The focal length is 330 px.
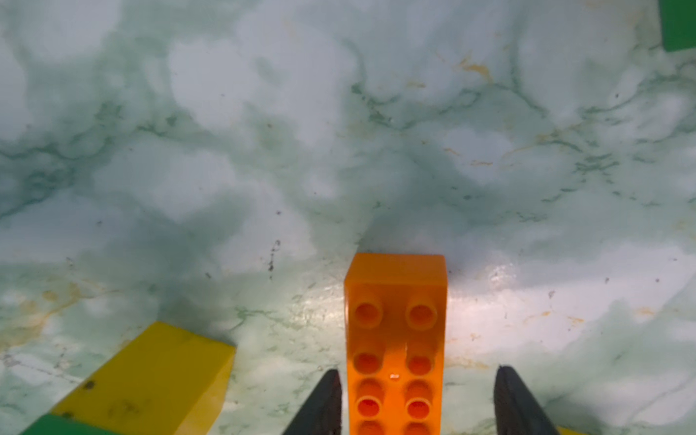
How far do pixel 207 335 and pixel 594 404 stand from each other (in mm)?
155

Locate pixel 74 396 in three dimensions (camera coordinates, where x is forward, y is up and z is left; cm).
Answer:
(11.4, -4.8, 7.6)

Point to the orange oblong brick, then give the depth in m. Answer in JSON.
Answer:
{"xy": [396, 319], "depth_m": 0.100}

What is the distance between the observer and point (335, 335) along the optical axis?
13.1 cm

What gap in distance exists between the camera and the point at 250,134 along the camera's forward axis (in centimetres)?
11.4

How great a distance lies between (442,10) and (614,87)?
5.7 centimetres

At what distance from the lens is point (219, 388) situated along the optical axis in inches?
5.41

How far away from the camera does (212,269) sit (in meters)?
0.132

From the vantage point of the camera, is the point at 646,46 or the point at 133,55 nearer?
the point at 646,46

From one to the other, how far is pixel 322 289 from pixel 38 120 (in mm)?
105

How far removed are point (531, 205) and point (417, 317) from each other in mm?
51

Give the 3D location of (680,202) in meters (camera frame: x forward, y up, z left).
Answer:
(0.091, 0.004, -0.110)

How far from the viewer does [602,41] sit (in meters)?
0.083

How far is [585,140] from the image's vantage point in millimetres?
92

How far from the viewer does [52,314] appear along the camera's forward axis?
0.498 ft

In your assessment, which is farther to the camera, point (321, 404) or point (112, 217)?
point (112, 217)

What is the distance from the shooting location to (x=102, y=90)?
0.119m

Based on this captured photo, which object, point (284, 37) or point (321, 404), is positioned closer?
point (321, 404)
